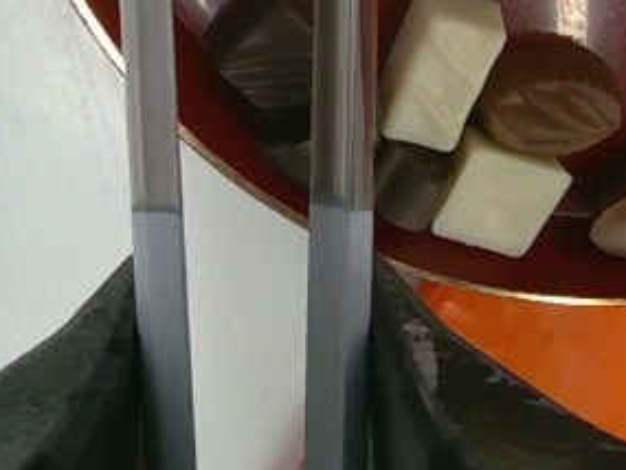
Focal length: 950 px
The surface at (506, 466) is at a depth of 7.0 centimeters.
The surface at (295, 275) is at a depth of 27.1 centimeters.
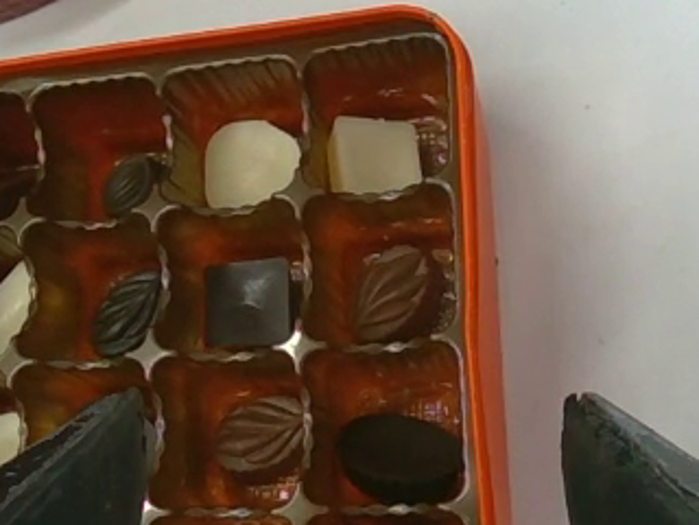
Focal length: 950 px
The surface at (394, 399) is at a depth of 28.0 centimeters.
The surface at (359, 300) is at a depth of 28.4 centimeters.
